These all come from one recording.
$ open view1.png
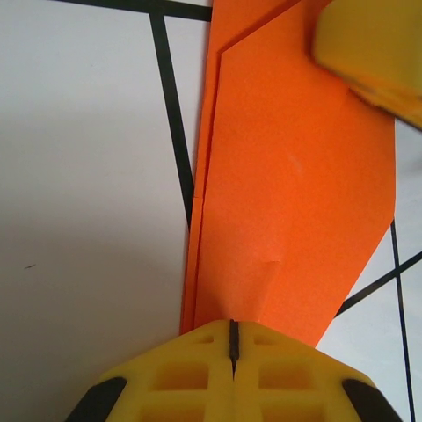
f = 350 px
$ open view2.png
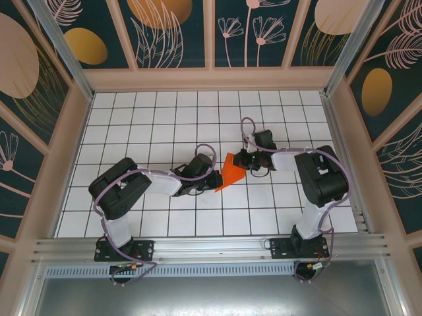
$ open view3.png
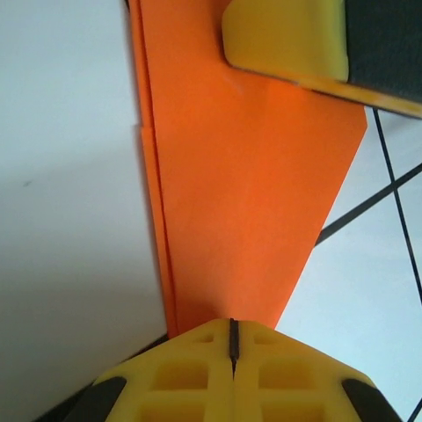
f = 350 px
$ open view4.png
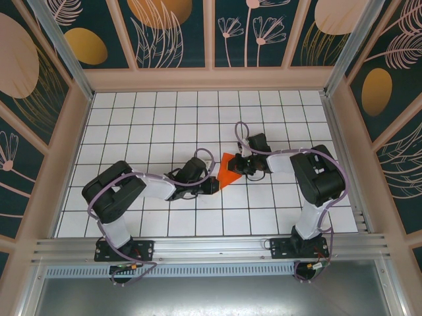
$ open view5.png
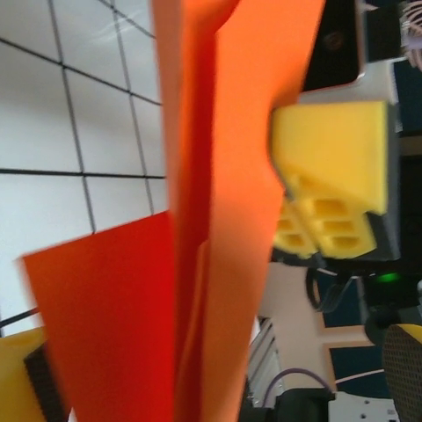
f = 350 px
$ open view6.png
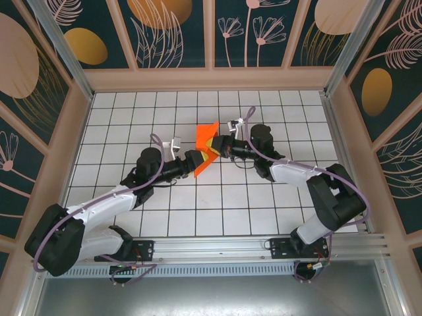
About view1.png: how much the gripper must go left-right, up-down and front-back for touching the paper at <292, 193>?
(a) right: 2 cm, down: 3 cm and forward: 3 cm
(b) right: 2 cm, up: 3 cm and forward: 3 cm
b

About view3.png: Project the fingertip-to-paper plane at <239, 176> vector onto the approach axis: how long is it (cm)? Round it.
3 cm

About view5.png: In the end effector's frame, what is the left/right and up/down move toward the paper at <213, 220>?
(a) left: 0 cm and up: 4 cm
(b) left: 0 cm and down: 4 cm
a

